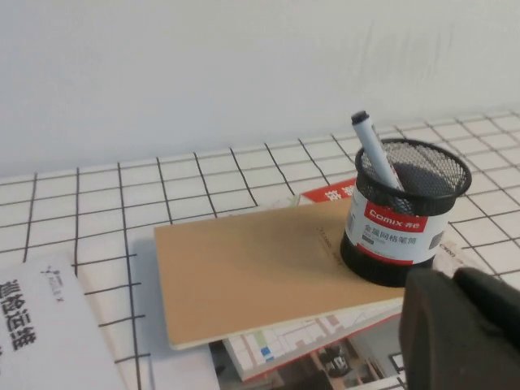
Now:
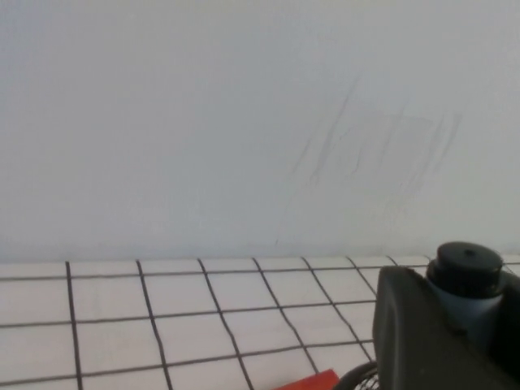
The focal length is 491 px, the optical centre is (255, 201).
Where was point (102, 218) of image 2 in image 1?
[250, 131]
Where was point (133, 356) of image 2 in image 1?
[277, 191]
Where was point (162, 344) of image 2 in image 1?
[290, 186]
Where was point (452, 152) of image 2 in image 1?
[463, 52]
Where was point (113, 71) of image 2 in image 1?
[245, 52]
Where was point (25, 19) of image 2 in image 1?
[204, 38]
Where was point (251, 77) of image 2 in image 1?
[316, 38]
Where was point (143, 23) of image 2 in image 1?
[256, 25]
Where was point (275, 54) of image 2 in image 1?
[327, 22]
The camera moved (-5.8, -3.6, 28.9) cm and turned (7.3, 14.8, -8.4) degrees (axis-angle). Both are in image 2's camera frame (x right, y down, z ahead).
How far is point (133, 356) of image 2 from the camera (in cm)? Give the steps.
Same point in image 1: (277, 191)
Lens distortion: small
With the camera's turn undone = (277, 191) rotated by (-7.3, -14.8, 8.4) degrees = (145, 248)
Shift in y = 248 − 356 = -108 px
Pixels from centre = 248 − 201 = 47 px
Depth = (focal length × move down − pixels from centre × move ahead) ÷ shift = (491 × (-3.6) − 47 × 28.9) ÷ (-108) = (-1767.6 − 1358.3) ÷ (-108) = -3125.9 ÷ (-108) = 28.9 cm
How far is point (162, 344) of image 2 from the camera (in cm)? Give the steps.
Same point in image 1: (290, 186)
Lens distortion: small
With the camera's turn undone = (290, 186) rotated by (-7.3, -14.8, 8.4) degrees = (159, 245)
Shift in y = 245 − 344 = -99 px
Pixels from centre = 245 − 201 = 44 px
Depth = (focal length × move down − pixels from centre × move ahead) ÷ shift = (491 × (-3.6) − 44 × 28.9) ÷ (-99) = (-1767.6 − 1271.6) ÷ (-99) = -3039.2 ÷ (-99) = 30.7 cm
